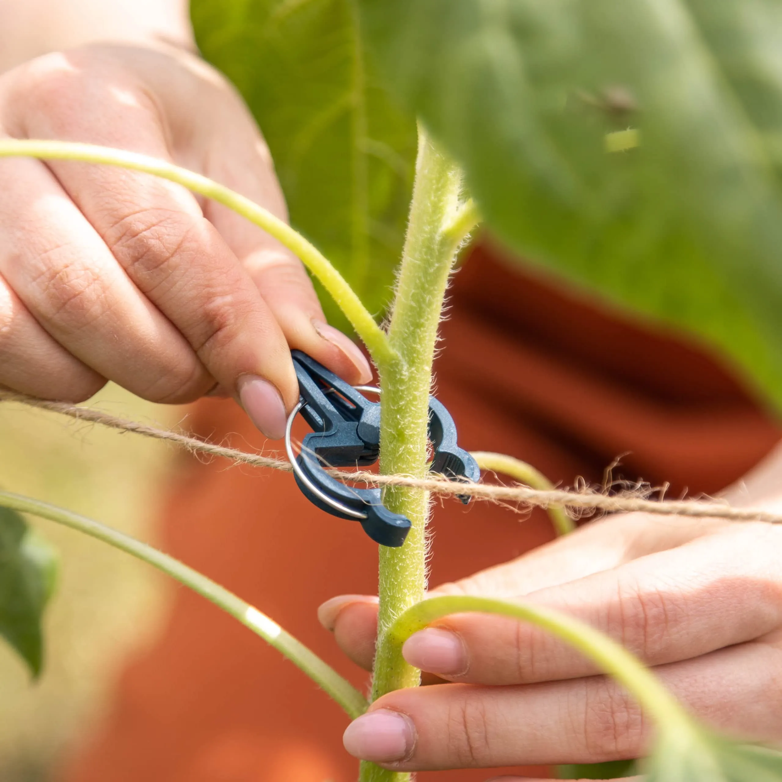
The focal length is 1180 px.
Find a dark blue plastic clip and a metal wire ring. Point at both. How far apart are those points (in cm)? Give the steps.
Dark blue plastic clip: pixel (359, 447), depth ≈ 24.6 cm
Metal wire ring: pixel (304, 475), depth ≈ 23.1 cm
Gap in the image plane ≈ 1.1 cm
Depth gap = 24.6 − 23.1 = 1.5 cm
Distance = √(gap in the image plane² + depth gap²) = √(1.1² + 1.5²) = 1.9 cm
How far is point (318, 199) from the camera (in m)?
0.317
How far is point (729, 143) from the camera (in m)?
0.149
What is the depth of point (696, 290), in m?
0.152
